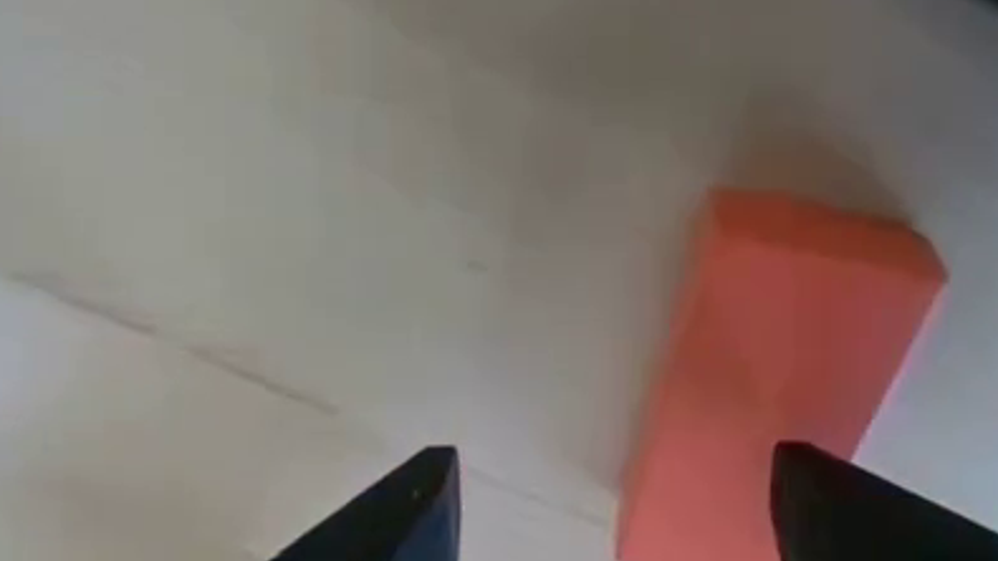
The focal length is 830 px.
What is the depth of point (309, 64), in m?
0.105
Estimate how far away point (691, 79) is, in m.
0.097
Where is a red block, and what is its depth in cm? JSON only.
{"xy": [774, 387], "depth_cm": 10.6}
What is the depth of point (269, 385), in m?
0.138
